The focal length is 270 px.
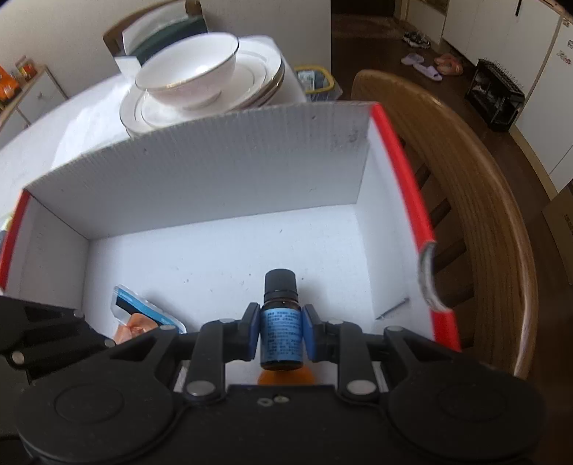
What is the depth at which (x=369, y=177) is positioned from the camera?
177mm

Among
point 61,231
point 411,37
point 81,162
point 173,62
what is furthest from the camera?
point 411,37

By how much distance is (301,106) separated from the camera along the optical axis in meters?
0.14

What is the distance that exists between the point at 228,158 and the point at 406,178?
4.39 inches

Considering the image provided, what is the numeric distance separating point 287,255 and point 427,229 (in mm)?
129

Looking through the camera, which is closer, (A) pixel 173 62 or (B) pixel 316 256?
(B) pixel 316 256

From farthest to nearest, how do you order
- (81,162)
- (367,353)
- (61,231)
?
(61,231)
(81,162)
(367,353)

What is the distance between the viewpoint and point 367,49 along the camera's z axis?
5.628 ft

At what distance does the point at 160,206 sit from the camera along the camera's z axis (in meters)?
0.21

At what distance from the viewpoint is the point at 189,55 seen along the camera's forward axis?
0.26 m

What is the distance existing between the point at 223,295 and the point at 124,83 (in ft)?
1.47

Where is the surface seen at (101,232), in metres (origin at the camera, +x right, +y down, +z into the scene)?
(-0.185, -0.002, 0.229)

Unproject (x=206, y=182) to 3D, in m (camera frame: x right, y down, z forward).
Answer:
(-0.058, -0.037, 0.191)

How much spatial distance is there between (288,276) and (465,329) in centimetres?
24.4

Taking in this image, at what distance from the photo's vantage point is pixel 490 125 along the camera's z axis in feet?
4.18

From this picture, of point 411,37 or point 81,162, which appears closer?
point 81,162

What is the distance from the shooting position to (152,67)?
0.798 ft

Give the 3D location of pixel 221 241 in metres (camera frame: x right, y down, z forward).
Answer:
(-0.055, 0.007, 0.227)

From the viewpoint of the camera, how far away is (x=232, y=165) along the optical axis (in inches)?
7.01

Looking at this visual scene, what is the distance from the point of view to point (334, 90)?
3.536ft

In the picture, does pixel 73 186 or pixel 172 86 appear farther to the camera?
pixel 172 86

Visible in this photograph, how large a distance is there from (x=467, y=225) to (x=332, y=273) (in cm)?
16.7

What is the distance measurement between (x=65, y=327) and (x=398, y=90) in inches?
15.26
